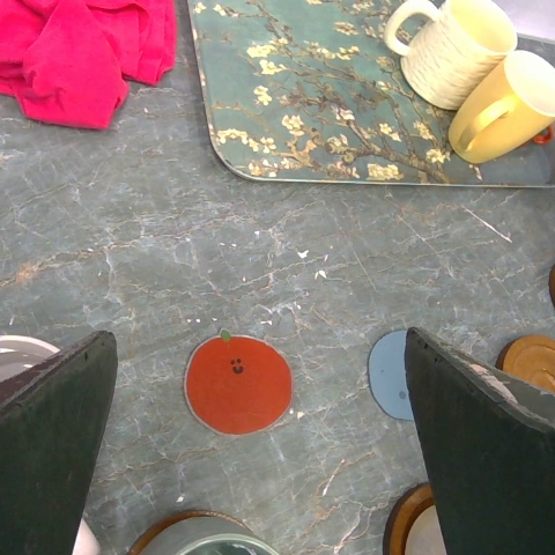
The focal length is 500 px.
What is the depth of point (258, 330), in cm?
41.5
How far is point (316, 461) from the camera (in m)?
0.388
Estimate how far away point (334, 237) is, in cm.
47.6
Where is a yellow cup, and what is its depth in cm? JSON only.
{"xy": [517, 103], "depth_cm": 47.2}
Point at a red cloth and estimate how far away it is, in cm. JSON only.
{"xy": [50, 52], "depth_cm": 39.9}
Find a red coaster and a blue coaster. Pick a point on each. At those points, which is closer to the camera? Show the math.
Red coaster: at (237, 376), depth ≈ 39.3 cm
Blue coaster: at (387, 367), depth ≈ 43.7 cm
Comparison: 39.3 < 43.7
Closer to the camera: red coaster
